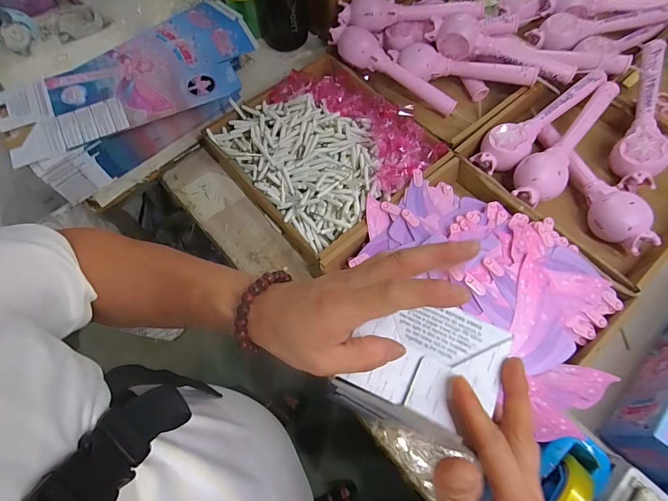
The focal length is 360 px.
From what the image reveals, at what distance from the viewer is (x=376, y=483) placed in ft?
3.51

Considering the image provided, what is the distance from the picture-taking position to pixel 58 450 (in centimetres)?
18.3

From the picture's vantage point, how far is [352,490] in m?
1.07

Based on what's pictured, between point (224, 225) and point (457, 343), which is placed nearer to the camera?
point (457, 343)

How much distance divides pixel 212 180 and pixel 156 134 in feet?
0.47

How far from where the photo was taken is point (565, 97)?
27.99 inches

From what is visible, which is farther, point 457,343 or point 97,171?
point 97,171

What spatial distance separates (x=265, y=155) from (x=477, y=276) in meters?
0.44

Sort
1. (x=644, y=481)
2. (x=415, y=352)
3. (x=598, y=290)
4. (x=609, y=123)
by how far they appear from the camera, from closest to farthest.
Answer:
(x=415, y=352) → (x=644, y=481) → (x=598, y=290) → (x=609, y=123)

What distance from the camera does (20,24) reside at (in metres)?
0.88

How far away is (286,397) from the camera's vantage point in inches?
46.01

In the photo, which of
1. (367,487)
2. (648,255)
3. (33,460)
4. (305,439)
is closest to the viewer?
(33,460)

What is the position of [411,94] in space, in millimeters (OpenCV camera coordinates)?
(177, -356, 808)

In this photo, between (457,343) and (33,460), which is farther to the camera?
(457,343)

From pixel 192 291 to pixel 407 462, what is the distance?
0.41 m

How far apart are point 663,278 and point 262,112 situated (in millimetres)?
806

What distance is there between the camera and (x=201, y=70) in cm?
70.2

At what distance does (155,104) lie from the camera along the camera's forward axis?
26.32 inches

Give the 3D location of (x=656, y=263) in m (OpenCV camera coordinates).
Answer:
(0.530, 0.021, 0.585)

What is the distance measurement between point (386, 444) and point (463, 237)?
0.34m

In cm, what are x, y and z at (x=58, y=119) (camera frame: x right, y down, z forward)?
(-50.0, -23.8, 64.4)

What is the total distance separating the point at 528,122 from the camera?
0.70 m

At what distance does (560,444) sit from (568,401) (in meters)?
0.07
